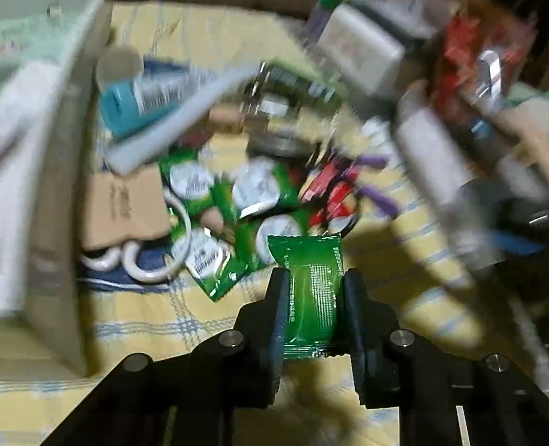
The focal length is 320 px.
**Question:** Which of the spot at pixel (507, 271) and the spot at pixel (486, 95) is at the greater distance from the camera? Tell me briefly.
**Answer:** The spot at pixel (486, 95), I'd say.

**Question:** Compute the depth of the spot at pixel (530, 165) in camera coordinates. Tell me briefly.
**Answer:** 266 millimetres or so.

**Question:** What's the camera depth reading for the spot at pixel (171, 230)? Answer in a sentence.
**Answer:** Its depth is about 194 millimetres.

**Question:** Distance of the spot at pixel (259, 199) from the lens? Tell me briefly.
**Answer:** Around 209 millimetres.

